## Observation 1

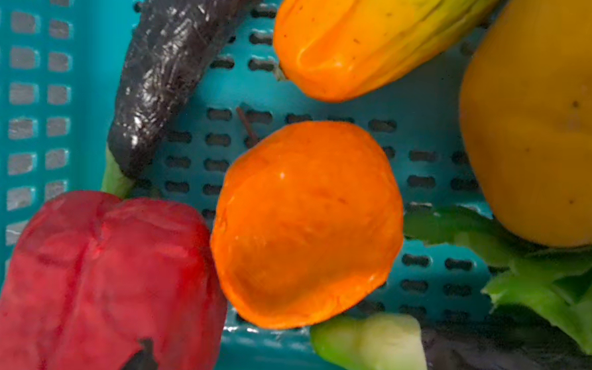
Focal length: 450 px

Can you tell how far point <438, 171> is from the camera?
It's about 16.3 cm away.
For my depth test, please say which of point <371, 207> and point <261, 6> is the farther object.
My answer is point <261, 6>.
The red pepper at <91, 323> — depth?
Close to 11.5 cm.
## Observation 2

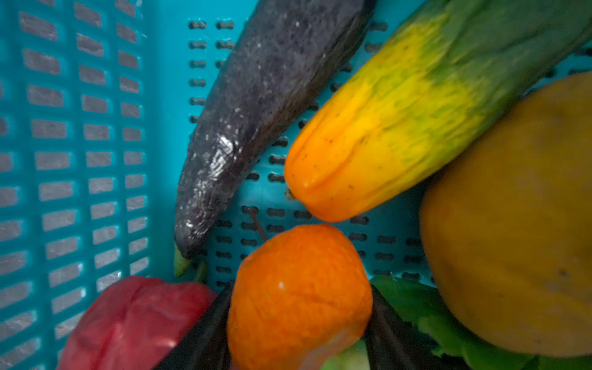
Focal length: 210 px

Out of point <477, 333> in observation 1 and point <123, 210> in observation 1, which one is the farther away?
The more distant is point <477, 333> in observation 1.
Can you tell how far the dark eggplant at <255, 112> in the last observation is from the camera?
The dark eggplant at <255, 112> in the last observation sits about 7.8 cm away.
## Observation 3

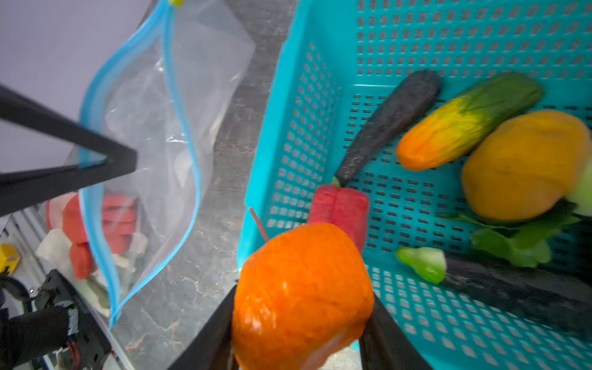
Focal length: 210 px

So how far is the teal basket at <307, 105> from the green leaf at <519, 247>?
Around 19.9 cm.
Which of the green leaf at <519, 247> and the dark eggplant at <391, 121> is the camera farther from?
Looks like the dark eggplant.
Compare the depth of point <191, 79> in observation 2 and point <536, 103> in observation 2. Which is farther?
It's point <191, 79> in observation 2.
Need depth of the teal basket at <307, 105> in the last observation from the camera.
It's 20.4 cm away.
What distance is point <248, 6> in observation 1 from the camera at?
13.7 cm, roughly.
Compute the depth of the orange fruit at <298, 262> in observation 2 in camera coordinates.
The orange fruit at <298, 262> in observation 2 sits about 6.9 cm away.
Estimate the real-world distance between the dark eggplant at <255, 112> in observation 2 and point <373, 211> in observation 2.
7.6 cm or so.
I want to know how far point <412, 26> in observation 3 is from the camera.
About 19.0 cm.
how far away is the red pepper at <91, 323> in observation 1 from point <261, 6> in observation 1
Just about 11.0 cm.
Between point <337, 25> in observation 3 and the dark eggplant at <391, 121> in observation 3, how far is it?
10.3 cm
